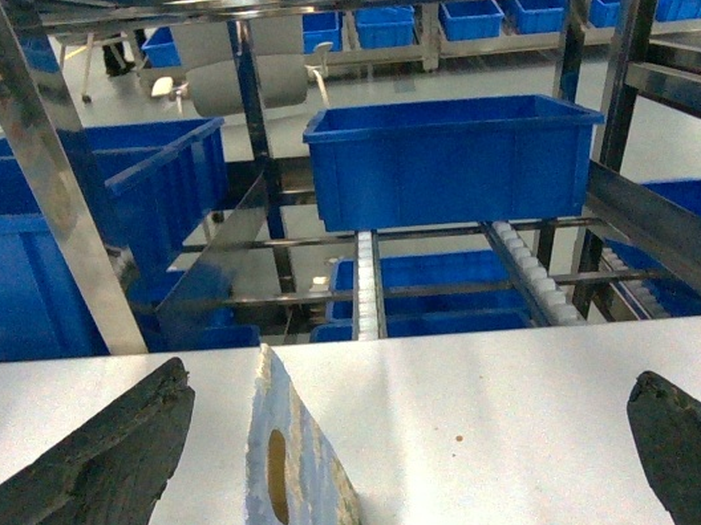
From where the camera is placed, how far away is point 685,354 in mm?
439

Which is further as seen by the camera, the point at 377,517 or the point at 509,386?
the point at 509,386

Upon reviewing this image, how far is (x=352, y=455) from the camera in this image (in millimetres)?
390

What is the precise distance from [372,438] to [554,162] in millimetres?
610

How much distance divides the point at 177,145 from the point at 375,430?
2.030 feet

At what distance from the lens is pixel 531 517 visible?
1.115 ft

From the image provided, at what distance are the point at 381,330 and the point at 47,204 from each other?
14.00 inches

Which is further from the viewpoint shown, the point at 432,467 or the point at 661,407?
the point at 432,467

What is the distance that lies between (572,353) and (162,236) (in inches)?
22.98

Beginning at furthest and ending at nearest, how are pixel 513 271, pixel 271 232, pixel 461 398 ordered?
pixel 271 232 → pixel 513 271 → pixel 461 398

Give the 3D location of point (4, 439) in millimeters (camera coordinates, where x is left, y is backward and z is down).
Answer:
(283, -438, 145)

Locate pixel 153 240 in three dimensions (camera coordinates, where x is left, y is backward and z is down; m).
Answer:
(0.276, -0.748, -0.031)

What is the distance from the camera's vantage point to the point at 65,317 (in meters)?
0.563

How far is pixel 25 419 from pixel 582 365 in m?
0.469

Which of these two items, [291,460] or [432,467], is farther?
[432,467]

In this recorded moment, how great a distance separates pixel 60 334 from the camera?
571mm

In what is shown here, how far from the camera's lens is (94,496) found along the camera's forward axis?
71mm

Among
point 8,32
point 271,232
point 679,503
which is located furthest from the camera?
point 271,232

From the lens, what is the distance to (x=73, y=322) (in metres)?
0.565

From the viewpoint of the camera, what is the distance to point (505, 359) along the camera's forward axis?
45.2 centimetres

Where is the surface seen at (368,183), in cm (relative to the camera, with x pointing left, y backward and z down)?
(-2.9, -85.7, -12.8)

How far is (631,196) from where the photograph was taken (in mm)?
848

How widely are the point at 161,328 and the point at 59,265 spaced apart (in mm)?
124
